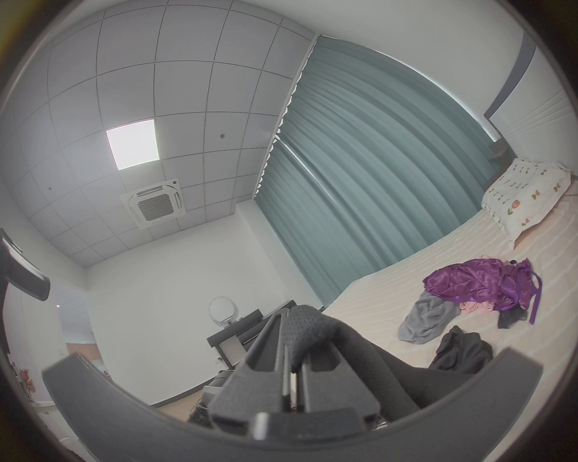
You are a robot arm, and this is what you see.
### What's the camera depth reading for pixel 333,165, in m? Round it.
1.8 m

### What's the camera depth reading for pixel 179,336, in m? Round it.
2.1 m

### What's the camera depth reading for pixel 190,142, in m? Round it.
1.7 m

